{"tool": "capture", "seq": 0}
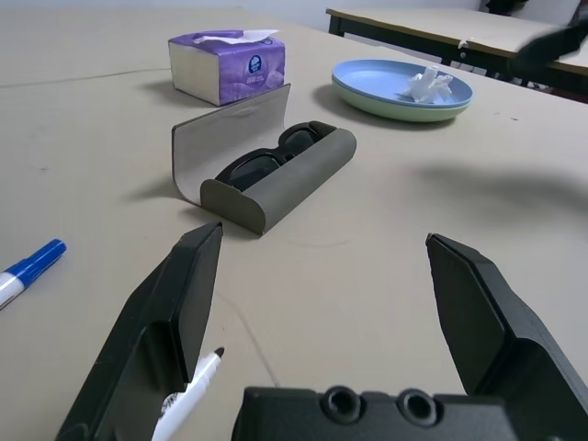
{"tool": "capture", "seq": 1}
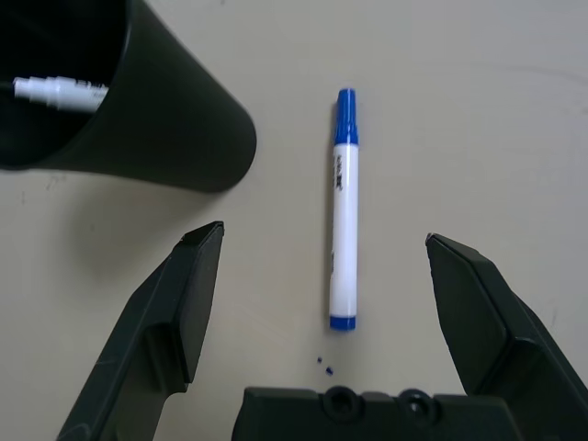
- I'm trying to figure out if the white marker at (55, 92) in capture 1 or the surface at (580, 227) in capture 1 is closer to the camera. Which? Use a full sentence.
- Between the surface at (580, 227) in capture 1 and the white marker at (55, 92) in capture 1, the nearer to the camera turns out to be the white marker at (55, 92) in capture 1.
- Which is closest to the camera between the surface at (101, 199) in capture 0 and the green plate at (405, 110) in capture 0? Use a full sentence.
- Depth-wise, of the surface at (101, 199) in capture 0 and the green plate at (405, 110) in capture 0, the nearer is the surface at (101, 199) in capture 0.
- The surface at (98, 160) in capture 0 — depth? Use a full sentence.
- Seen from the camera, the surface at (98, 160) in capture 0 lies at a depth of 313mm.
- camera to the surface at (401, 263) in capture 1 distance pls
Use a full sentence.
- The surface at (401, 263) in capture 1 lies at roughly 190mm from the camera.
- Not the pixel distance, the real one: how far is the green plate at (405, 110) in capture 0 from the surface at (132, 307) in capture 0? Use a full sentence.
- Between the green plate at (405, 110) in capture 0 and the surface at (132, 307) in capture 0, the distance is 419mm.
